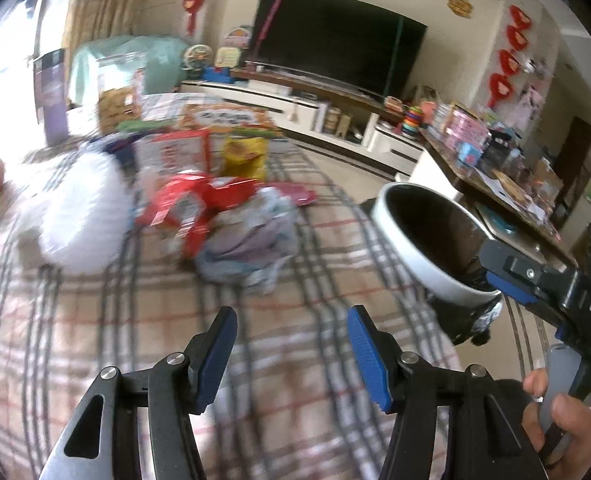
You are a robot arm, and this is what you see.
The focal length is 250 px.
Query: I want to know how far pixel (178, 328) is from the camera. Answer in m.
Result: 0.139 metres
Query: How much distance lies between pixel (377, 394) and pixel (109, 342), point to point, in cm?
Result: 16.0 centimetres
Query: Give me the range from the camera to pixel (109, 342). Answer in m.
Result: 0.117 metres
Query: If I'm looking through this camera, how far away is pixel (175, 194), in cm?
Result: 13.6 centimetres
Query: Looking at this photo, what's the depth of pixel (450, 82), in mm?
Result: 1340 millimetres
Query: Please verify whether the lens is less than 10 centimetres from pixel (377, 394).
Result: Yes
